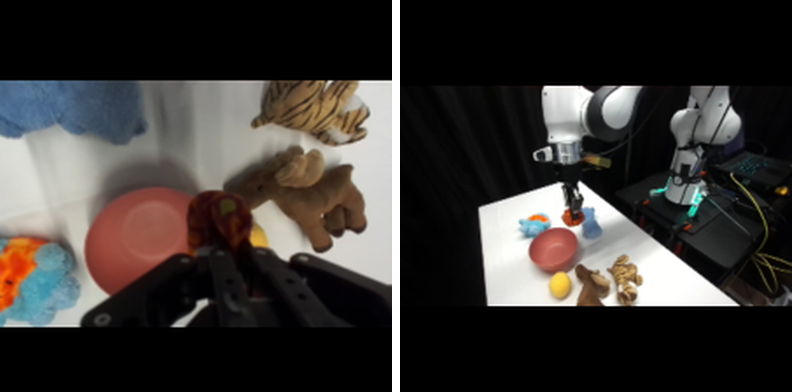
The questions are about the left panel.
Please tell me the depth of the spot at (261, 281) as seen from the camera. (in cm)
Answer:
10.3
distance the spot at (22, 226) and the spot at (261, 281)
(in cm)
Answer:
33.7
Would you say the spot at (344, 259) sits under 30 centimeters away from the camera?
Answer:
No
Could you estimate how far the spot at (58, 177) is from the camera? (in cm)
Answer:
30.2
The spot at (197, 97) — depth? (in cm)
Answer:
30.8
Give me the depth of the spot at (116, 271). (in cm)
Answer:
32.6
